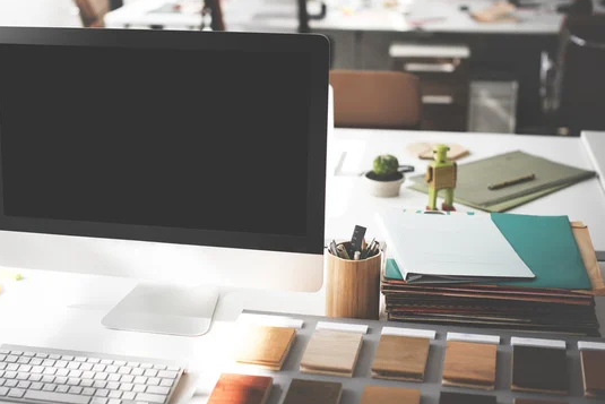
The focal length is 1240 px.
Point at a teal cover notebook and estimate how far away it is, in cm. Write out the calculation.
Location: (537, 251)
Edge pixels: (386, 260), (580, 254)
Span in pixels = sqrt((580 - 386)**2 + (260 - 254)**2) = 194 px
True span ~ 29.9 cm
Depth = focal length * true span / span in pixels = 1240 * 29.9 / 194 = 191.1 cm
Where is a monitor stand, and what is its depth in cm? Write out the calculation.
Location: (165, 310)
Edge pixels: (105, 315), (215, 307)
Span in pixels = sqrt((215 - 105)**2 + (315 - 307)**2) = 110 px
True span ~ 17.0 cm
Depth = focal length * true span / span in pixels = 1240 * 17.0 / 110 = 191.6 cm
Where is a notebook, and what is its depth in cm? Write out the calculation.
Location: (451, 248)
Edge pixels: (386, 234), (533, 273)
Span in pixels = sqrt((533 - 386)**2 + (273 - 234)**2) = 152 px
True span ~ 23.1 cm
Depth = focal length * true span / span in pixels = 1240 * 23.1 / 152 = 188.4 cm
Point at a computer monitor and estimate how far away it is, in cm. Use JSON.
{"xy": [161, 163], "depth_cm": 181.7}
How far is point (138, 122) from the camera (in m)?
1.811
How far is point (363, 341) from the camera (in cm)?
176.4
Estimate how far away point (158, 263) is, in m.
1.853
